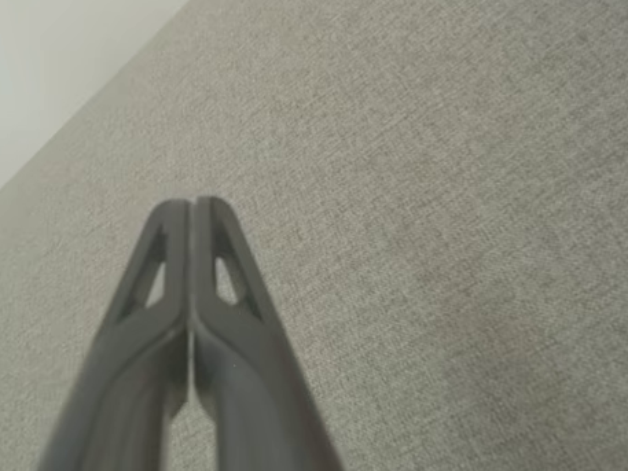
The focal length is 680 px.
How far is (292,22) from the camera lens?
34.4 cm

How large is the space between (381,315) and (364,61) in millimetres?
119

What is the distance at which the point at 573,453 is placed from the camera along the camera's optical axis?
0.16 m

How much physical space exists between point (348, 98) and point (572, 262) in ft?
0.40

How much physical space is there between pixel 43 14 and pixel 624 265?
1.794 feet

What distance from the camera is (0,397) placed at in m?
0.33

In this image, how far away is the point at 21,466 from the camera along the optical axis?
0.29m

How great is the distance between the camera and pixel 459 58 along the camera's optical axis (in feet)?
0.79

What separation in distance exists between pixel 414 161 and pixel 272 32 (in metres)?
0.16

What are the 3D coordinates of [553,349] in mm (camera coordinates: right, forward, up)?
(57, 174, -27)

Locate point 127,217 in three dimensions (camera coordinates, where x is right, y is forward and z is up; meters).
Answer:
(-0.097, 0.340, 0.009)

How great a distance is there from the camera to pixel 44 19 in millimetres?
572

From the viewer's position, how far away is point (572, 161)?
0.19 m

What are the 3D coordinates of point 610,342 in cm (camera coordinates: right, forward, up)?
(6.8, 16.8, -2.4)

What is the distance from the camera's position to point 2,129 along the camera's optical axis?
0.63 m

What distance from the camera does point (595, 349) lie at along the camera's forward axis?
16.9cm

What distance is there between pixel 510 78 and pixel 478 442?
11.3 centimetres
